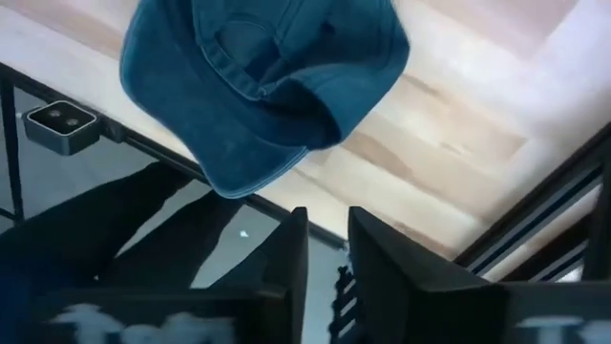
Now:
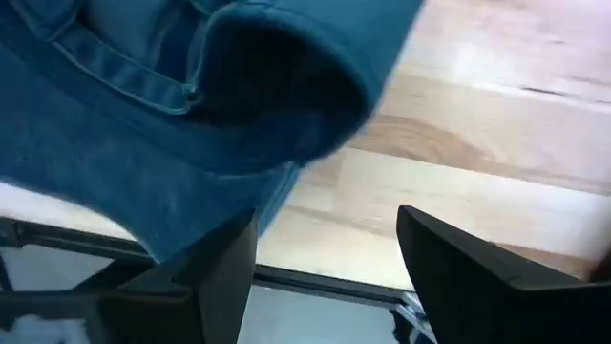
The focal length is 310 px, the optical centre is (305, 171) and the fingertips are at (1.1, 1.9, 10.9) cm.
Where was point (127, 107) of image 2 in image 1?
[222, 86]
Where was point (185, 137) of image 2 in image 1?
[249, 113]
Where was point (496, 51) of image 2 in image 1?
[429, 120]
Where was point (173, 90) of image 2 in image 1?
[251, 85]
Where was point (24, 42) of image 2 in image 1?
[188, 42]
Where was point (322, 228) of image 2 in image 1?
[308, 187]
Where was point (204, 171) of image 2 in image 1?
[255, 135]
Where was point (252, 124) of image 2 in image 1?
[289, 119]
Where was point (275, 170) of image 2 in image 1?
[296, 148]
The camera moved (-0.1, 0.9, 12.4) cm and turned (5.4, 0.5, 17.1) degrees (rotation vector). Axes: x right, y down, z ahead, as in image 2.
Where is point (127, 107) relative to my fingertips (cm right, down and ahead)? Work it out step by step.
In image 1: (222, 86)
Lens distortion: small
Corrected for the turn = (222, 86) rotated by (-5.4, -0.5, -17.1) degrees = (204, 144)
Parallax in x = 204 − 127 = 77 px
Pixels from centre = 204 − 305 = -101 px
Depth = (focal length × move right − pixels from centre × move ahead) / parallax = (310 × (-0.1) − (-101) × 12.4) / 77 = (-31 − (-1252.4)) / 77 = 1221.4 / 77 = 15.9 cm
Right of the camera = (x − centre x) × depth / focal length = (127 − 305) × 15.9 / 310 = -9.1 cm
Down from the camera = (y − centre y) × depth / focal length = (107 − 171) × 15.9 / 310 = -3.3 cm
From the fingertips = (right, down, depth) − fingertips = (-9.1, -3.3, 15.9) − (1.1, 1.9, 10.9) = (-10.2, -5.2, 5.0) cm
Would the fingertips close on that exact spot? no
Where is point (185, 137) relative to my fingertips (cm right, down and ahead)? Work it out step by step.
In image 1: (249, 113)
Lens distortion: small
Corrected for the turn = (249, 113) rotated by (-5.4, -0.5, -17.1) degrees = (237, 161)
Parallax in x = 237 − 185 = 52 px
Pixels from centre = 237 − 305 = -68 px
Depth = (focal length × move right − pixels from centre × move ahead) / parallax = (310 × (-0.1) − (-68) × 12.4) / 52 = (-31 − (-843.2)) / 52 = 812.2 / 52 = 15.6 cm
Right of the camera = (x − centre x) × depth / focal length = (185 − 305) × 15.6 / 310 = -6.0 cm
Down from the camera = (y − centre y) × depth / focal length = (137 − 171) × 15.6 / 310 = -1.7 cm
From the fingertips = (right, down, depth) − fingertips = (-6.0, -1.7, 15.6) − (1.1, 1.9, 10.9) = (-7.1, -3.6, 4.7) cm
Would the fingertips close on that exact spot? no
